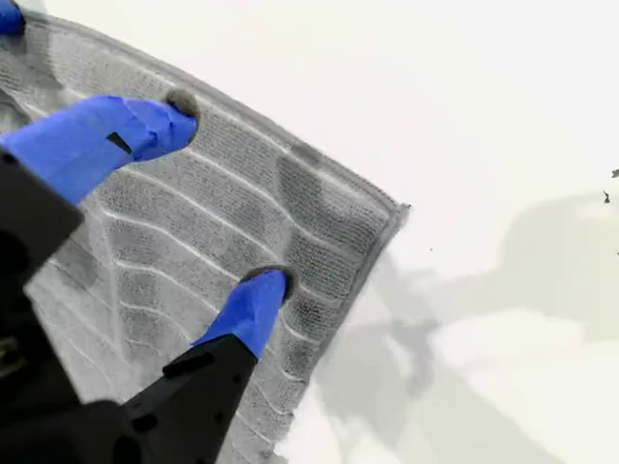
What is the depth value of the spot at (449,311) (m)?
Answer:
0.173
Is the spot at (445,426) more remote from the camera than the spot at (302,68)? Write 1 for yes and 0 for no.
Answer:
1
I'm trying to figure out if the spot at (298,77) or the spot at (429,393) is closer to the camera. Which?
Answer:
spot at (298,77)
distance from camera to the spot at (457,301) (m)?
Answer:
0.169
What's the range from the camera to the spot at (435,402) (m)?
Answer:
0.191
